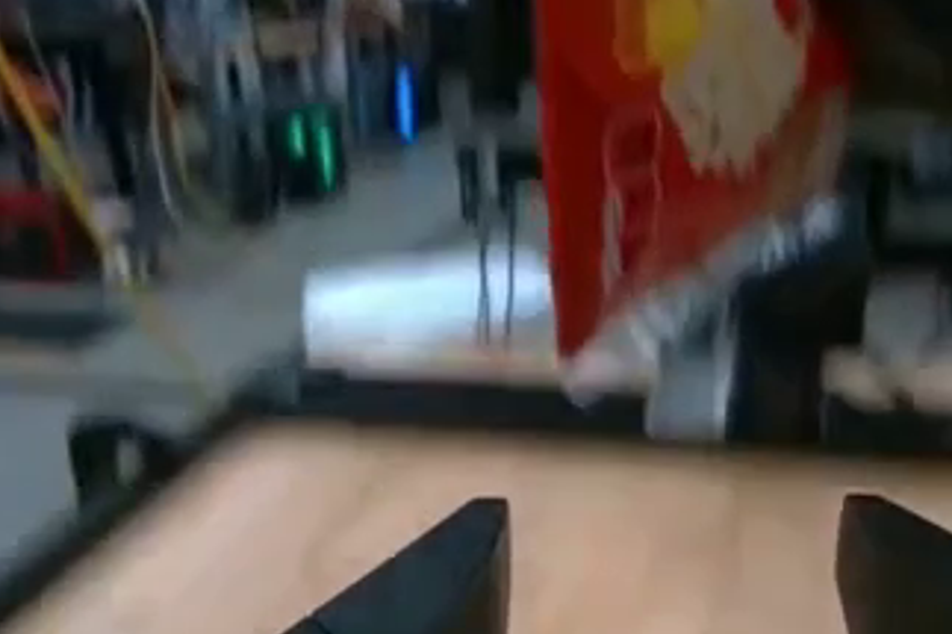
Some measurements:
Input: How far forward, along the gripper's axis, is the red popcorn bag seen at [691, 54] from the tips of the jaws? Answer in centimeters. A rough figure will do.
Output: Close to 9 cm.
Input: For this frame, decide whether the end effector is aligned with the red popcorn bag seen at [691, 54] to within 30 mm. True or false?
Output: false
